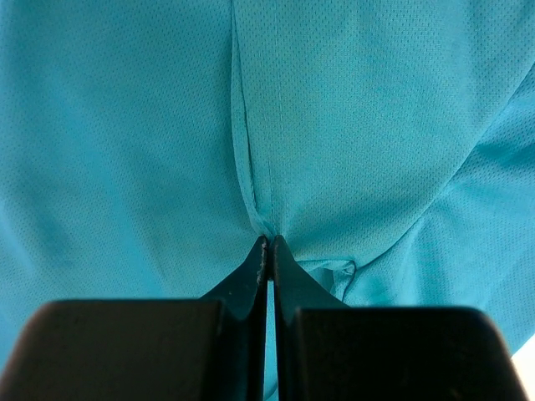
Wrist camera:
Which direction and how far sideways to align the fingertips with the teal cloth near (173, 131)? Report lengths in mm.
The left/right displacement of the teal cloth near (173, 131) relative to the tool tip is 42 millimeters left.
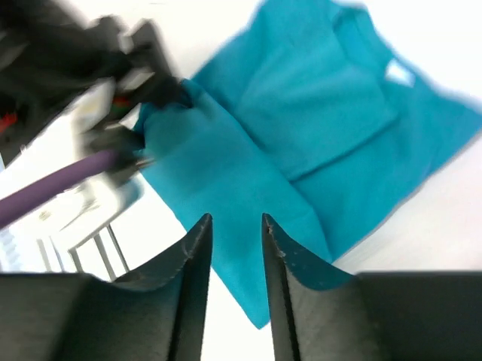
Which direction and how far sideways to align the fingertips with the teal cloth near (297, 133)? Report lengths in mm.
The left/right displacement of the teal cloth near (297, 133) relative to the tool tip is 53 millimeters right.
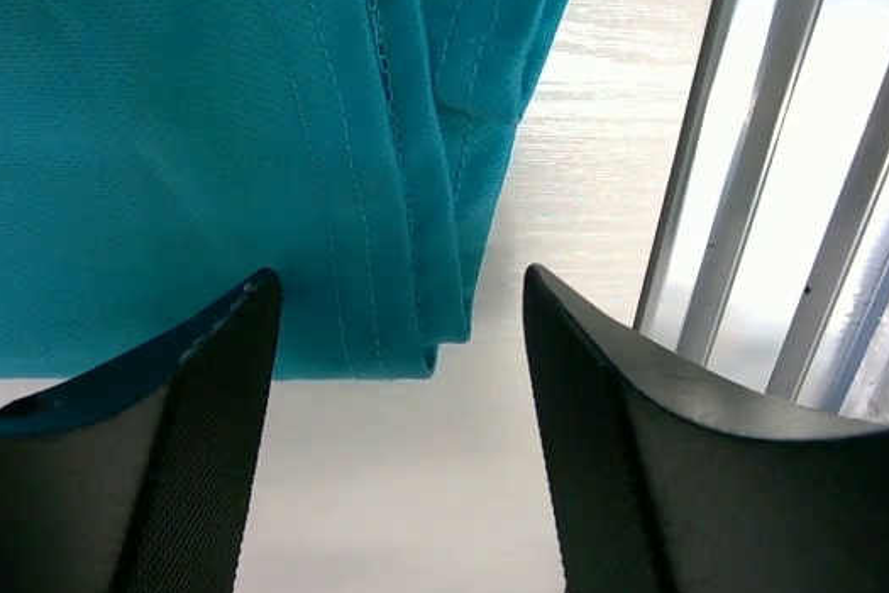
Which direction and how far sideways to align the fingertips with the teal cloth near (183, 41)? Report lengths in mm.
The left/right displacement of the teal cloth near (183, 41) relative to the tool tip is 39 millimeters left.
